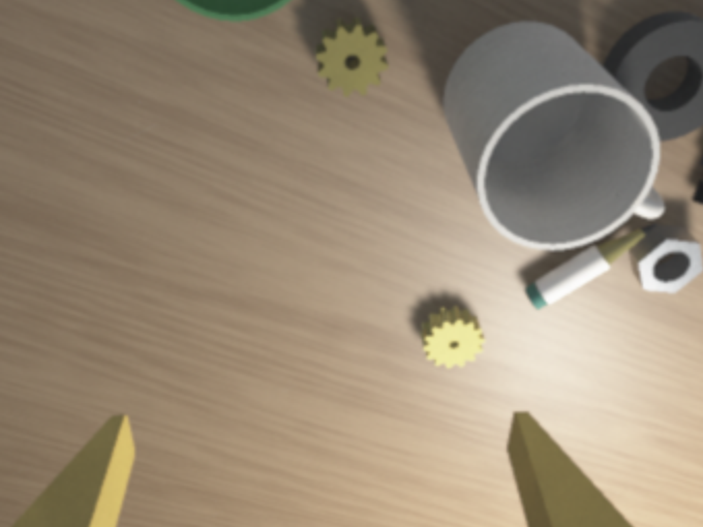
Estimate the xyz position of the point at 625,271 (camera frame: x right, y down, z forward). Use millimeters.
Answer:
(186, 6, 499)

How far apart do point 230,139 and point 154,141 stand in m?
0.044

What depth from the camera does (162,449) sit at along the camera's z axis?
569mm

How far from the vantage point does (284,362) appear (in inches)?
20.73

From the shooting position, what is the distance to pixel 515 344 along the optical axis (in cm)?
53.0

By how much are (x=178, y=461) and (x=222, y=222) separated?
0.740ft

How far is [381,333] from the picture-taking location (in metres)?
0.517

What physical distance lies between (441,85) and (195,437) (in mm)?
326

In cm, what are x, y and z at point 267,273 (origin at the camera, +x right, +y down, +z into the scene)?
(-5.6, 0.7, 48.3)

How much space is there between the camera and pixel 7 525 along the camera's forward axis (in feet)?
1.996

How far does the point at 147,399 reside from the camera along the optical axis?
1.768 ft

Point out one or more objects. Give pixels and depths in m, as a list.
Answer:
- mug (555, 145): 0.439 m
- gear (346, 46): 0.387 m
- marker (582, 269): 0.477 m

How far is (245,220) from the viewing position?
46.0 cm

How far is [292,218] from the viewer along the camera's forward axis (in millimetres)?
461
